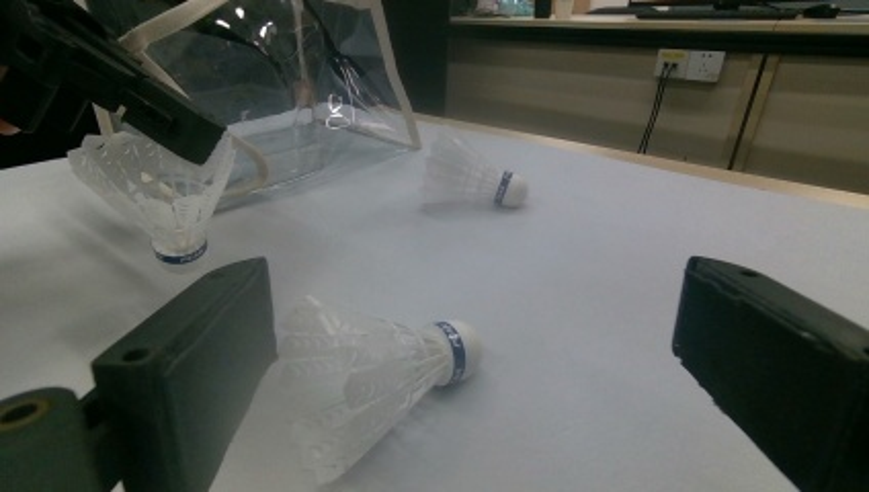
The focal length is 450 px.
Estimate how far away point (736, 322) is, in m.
0.073
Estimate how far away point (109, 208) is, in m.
0.363
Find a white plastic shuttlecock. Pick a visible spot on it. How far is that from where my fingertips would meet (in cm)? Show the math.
Where the fingertips would meet: at (469, 271), depth ~ 11.2 cm
White plastic shuttlecock: at (462, 179), depth ~ 33.5 cm
Ahead = object depth - fingertip depth = 33.5 - 11.2 = 22.3 cm
Right of the fingertips ~ 1.2 cm
Down from the fingertips ~ -5.6 cm
Total distance = sqrt(ahead**2 + right**2 + down**2) = sqrt(22.3**2 + 1.2**2 + (-5.6)**2) = 23.0 cm
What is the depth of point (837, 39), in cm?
116.1
